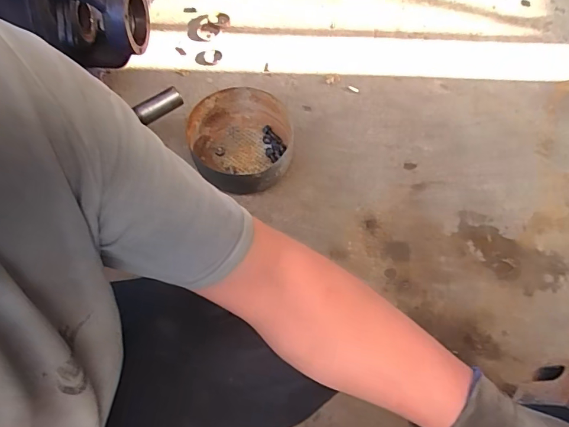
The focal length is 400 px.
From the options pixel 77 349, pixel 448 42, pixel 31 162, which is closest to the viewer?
pixel 31 162

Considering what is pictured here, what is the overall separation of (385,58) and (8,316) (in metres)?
1.217

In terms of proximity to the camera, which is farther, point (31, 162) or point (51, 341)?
point (51, 341)

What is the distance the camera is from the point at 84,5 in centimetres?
81.5

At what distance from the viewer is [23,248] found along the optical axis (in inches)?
9.28

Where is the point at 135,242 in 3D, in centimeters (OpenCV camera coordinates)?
(-10.7, 2.1, 28.8)

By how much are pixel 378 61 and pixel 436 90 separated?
7.92 inches

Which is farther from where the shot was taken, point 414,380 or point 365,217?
point 365,217

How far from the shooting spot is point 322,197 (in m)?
1.011

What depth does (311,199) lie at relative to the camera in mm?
1009

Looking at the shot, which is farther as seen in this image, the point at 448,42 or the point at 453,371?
the point at 448,42

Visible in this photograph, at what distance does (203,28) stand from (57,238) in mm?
1149

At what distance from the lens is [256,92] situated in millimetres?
1003

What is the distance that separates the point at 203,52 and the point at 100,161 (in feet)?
3.461

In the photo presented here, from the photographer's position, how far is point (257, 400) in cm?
42.0

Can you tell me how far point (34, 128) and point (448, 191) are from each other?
0.969 meters

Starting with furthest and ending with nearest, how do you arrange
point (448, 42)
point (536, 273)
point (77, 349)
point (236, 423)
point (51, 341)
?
point (448, 42), point (536, 273), point (236, 423), point (77, 349), point (51, 341)

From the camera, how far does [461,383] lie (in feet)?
1.107

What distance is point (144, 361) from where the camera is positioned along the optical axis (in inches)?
16.39

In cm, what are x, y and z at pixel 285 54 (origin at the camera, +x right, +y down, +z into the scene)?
(0.3, -48.5, 121.9)

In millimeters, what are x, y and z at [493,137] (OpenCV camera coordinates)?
(567, -206, 1087)

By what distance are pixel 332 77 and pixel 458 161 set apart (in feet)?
1.382

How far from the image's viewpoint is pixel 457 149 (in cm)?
107.5
